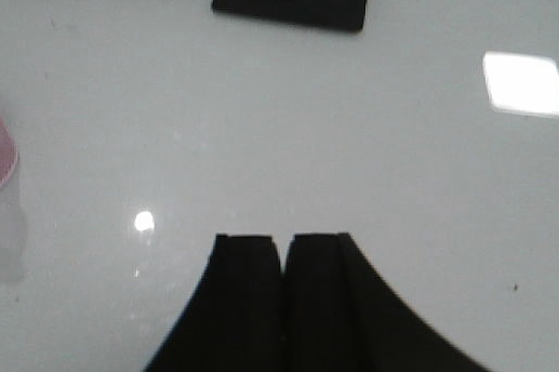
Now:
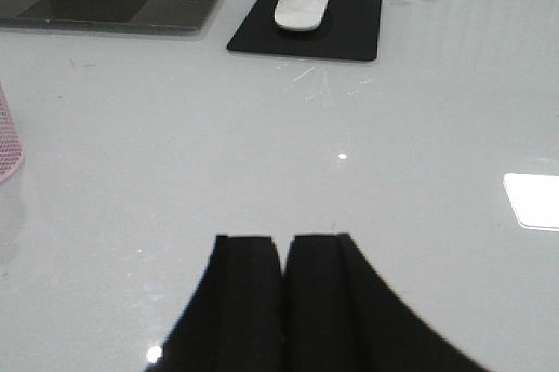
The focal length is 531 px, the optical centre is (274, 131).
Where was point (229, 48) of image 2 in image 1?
[215, 6]
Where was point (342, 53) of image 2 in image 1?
[330, 18]
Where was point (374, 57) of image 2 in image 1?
[362, 27]
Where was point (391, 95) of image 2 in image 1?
[376, 80]
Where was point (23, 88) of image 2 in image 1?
[5, 59]
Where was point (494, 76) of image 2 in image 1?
[479, 56]
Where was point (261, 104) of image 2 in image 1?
[247, 89]
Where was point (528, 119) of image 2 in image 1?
[502, 116]
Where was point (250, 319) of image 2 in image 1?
on the gripper
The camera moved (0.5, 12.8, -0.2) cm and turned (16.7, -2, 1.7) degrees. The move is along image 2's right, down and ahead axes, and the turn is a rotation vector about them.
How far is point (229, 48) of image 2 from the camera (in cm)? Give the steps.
Match in image 1: (215, 6)
Lens distortion: small
Without the rotation = (215, 6) rotated by (-16.7, 2, -1.7) degrees = (234, 165)
Parallax in y = 165 - 48 = 117 px
Pixels from centre = 165 - 131 = 34 px
Depth = (focal length * move down - pixels from centre * move ahead) / parallax = (531 * 12.8 - 34 * (-0.2)) / 117 = (6796.8 - (-6.8)) / 117 = 6803.6 / 117 = 58.2 cm
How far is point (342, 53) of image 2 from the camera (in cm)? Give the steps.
Match in image 1: (330, 18)
Lens distortion: small
Without the rotation = (330, 18) rotated by (-16.7, 2, -1.7) degrees = (347, 173)
Parallax in y = 173 - 53 = 120 px
Pixels from centre = 173 - 131 = 42 px
Depth = (focal length * move down - pixels from centre * move ahead) / parallax = (531 * 12.8 - 42 * (-0.2)) / 120 = (6796.8 - (-8.4)) / 120 = 6805.2 / 120 = 56.7 cm
